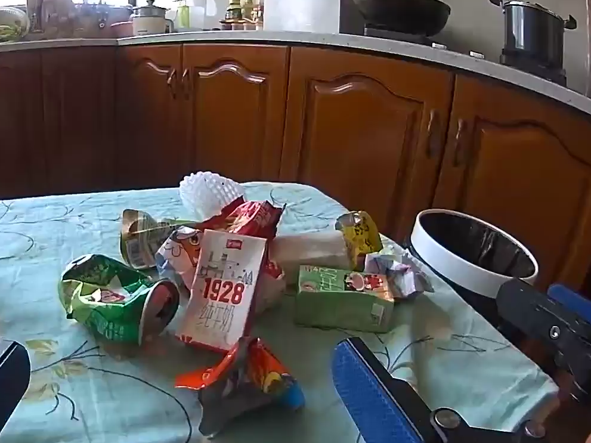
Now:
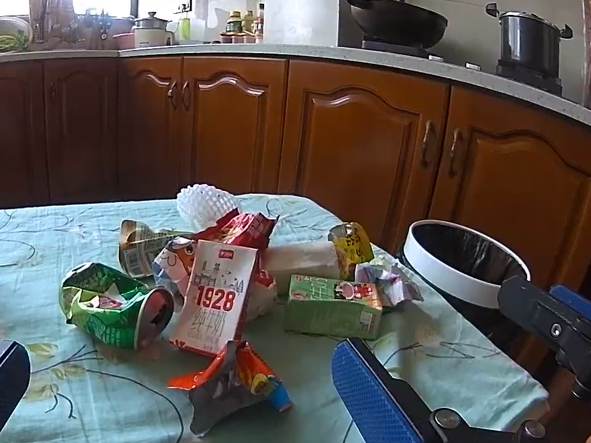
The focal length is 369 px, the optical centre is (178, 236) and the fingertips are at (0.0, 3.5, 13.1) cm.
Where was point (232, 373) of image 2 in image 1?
[242, 371]
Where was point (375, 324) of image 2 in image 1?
[386, 316]
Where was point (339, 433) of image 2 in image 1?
[352, 432]
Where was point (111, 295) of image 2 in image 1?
[113, 288]
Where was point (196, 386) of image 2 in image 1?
[206, 385]
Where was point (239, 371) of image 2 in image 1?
[251, 370]
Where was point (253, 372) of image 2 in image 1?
[265, 371]
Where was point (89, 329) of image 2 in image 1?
[90, 324]
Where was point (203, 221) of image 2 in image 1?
[207, 210]
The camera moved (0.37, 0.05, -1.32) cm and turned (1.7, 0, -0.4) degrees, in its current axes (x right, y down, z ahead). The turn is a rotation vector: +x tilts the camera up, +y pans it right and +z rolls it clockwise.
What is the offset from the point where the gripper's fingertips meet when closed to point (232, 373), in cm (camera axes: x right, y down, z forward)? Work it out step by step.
Same point in image 1: (242, 371)
Lens distortion: small
With the camera's turn undone = (242, 371) rotated by (-1.7, 0, 0.4) degrees = (242, 384)
Disparity in y = 384 - 373 = 11 px
Pixels from centre = 384 - 236 = 148 px
Depth = (focal length * move down - pixels from centre * move ahead) / disparity = (369 * 0.05 - 148 * (-1.32)) / 11 = (18.45 - (-195.36)) / 11 = 213.81 / 11 = 19.4 cm
Right of the camera ~ 3.0 cm
Down from the camera ~ 7.7 cm
From the fingertips = (right, down, depth) - fingertips = (3.0, 7.7, 19.4) - (0.0, 3.5, 13.1) = (3.0, 4.2, 6.3) cm
Would the fingertips close on that exact spot? no
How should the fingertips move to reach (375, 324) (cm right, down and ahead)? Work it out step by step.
Same point in image 1: (386, 316)
Lens distortion: too large to triangulate
Estimated depth ~ 26.6 cm
Right of the camera ~ 16.2 cm
Down from the camera ~ 7.3 cm
From the fingertips = (right, down, depth) - fingertips = (16.2, 7.3, 26.6) - (0.0, 3.5, 13.1) = (16.2, 3.8, 13.5) cm
Would the fingertips close on that exact spot? no
